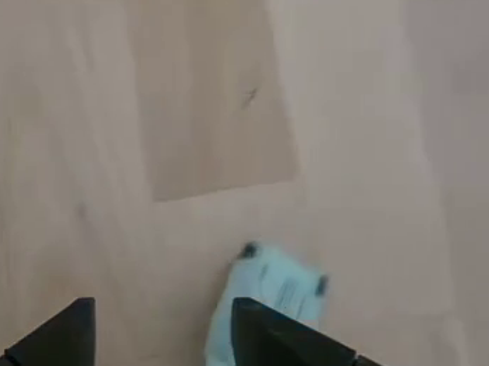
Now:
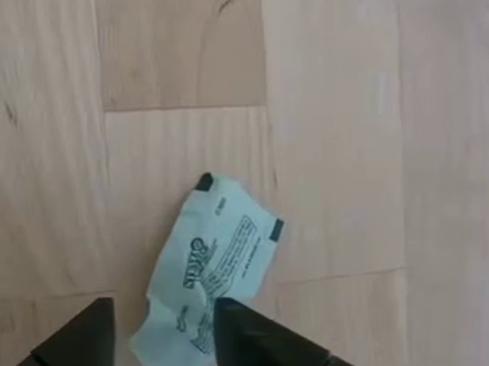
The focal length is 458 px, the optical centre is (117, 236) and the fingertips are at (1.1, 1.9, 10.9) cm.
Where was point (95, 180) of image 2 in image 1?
[151, 258]
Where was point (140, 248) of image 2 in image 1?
[193, 313]
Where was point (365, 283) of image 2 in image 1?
[418, 328]
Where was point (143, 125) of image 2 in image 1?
[188, 209]
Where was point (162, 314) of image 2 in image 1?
out of view
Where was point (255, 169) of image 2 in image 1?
[294, 236]
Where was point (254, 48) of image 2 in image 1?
[280, 133]
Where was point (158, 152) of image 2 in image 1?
[204, 230]
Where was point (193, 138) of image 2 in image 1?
[233, 215]
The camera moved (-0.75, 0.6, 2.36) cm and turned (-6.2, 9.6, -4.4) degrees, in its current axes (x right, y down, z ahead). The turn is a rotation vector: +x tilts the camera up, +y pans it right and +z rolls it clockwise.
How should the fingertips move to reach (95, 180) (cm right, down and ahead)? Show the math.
Match in image 1: (151, 258)
Lens distortion: small
Corrected for the turn = (151, 258) rotated by (6.2, -9.6, 4.4) degrees = (74, 208)
Disparity in y = 208 − 180 = 28 px
Pixels from centre = 208 − 236 = -28 px
Depth = (focal length × move down − pixels from centre × move ahead) / disparity = (458 × 0.6 − (-28) × 2.36) / 28 = (274.8 − (-66.08)) / 28 = 340.88 / 28 = 12.2 cm
Right of the camera = (x − centre x) × depth / focal length = (95 − 117) × 12.2 / 458 = -0.6 cm
Down from the camera = (y − centre y) × depth / focal length = (180 − 236) × 12.2 / 458 = -1.5 cm
From the fingertips = (right, down, depth) − fingertips = (-0.6, -1.5, 12.2) − (1.1, 1.9, 10.9) = (-1.7, -3.4, 1.3) cm
Is that point where the fingertips would close? no
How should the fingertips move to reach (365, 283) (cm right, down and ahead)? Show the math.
Match in image 1: (418, 328)
Lens distortion: small
Corrected for the turn = (418, 328) rotated by (6.2, -9.6, 4.4) degrees = (309, 289)
Disparity in x = 309 − 365 = -56 px
Pixels from centre = 309 − 117 = 192 px
Depth = (focal length × move right − pixels from centre × move ahead) / disparity = (458 × (-0.75) − 192 × 2.36) / (-56) = (-343.5 − 453.12) / (-56) = -796.62 / (-56) = 14.2 cm
Right of the camera = (x − centre x) × depth / focal length = (365 − 117) × 14.2 / 458 = 7.7 cm
Down from the camera = (y − centre y) × depth / focal length = (283 − 236) × 14.2 / 458 = 1.5 cm
From the fingertips = (right, down, depth) − fingertips = (7.7, 1.5, 14.2) − (1.1, 1.9, 10.9) = (6.6, -0.4, 3.3) cm
Is that point where the fingertips would close? no
